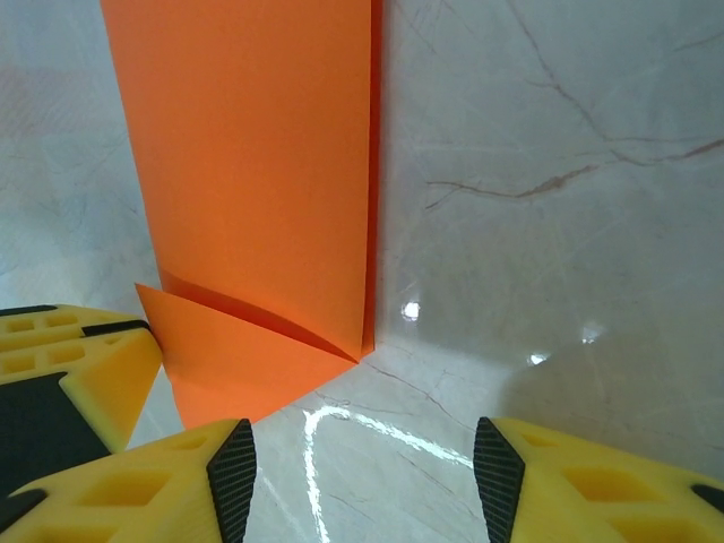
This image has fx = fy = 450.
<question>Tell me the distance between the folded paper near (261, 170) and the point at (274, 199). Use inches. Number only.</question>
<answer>0.3</answer>
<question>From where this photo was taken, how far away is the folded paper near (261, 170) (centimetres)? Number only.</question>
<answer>11.4</answer>
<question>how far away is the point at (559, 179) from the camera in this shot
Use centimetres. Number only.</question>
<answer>7.3</answer>
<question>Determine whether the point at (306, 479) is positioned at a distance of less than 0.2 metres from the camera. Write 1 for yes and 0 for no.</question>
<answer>1</answer>
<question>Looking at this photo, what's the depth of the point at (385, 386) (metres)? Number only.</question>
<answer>0.115</answer>
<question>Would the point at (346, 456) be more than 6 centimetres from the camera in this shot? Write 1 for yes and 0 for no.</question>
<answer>1</answer>
